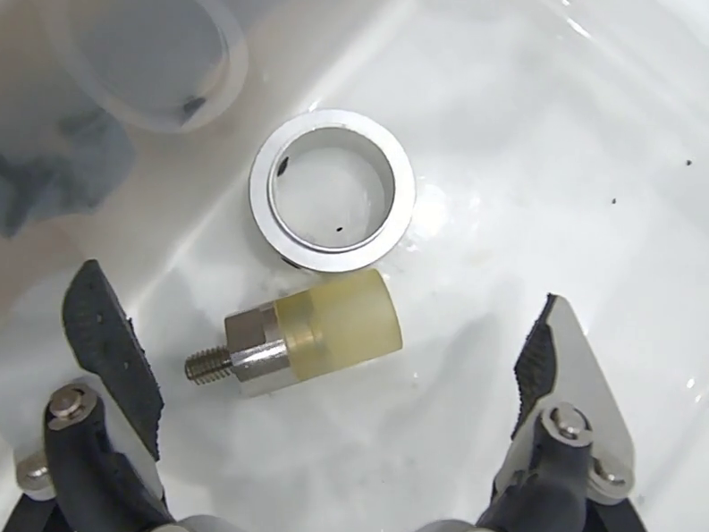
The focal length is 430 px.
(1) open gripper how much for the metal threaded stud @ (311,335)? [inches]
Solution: 0.9 in.
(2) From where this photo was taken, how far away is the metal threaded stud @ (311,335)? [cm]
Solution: 11.5 cm.
